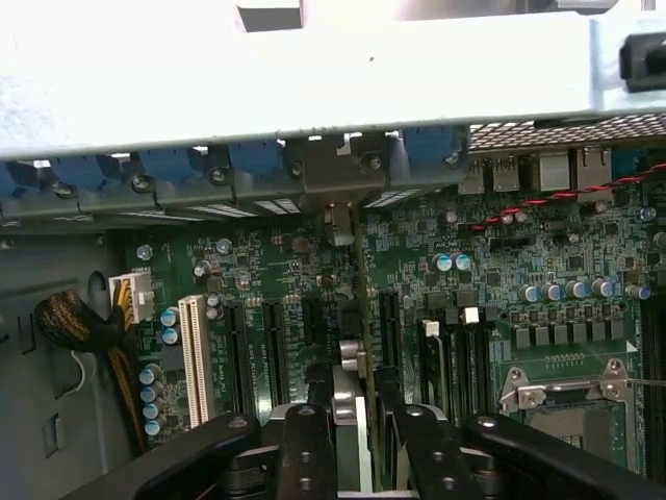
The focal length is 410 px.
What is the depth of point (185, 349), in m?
0.204
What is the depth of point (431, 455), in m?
0.084
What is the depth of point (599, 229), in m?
0.220
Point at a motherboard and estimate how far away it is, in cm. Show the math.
Location: (505, 302)
Edges: (154, 292), (644, 320)
Size in pixels = sqrt((644 - 154)**2 + (320 - 292)**2) = 491 px
Real size ~ 26.6 cm
Distance = focal length * real size / size in pixels = 410 * 26.6 / 491 = 22.2 cm
